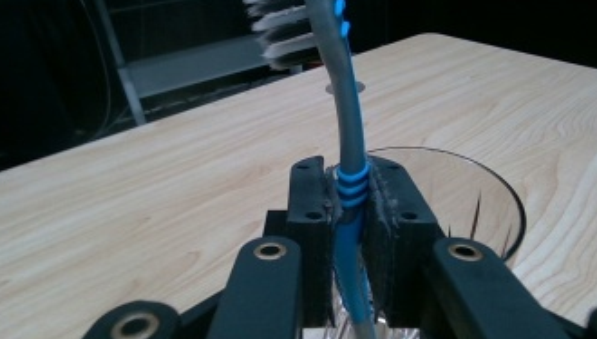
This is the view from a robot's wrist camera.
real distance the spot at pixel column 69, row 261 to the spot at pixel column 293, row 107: 10.8 inches
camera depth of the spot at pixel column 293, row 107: 18.0 inches
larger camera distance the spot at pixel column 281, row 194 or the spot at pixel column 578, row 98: The spot at pixel column 578, row 98
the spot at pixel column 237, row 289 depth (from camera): 2.4 inches
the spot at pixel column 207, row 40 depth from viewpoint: 63.4 inches
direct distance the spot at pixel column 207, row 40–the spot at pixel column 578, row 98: 56.9 inches
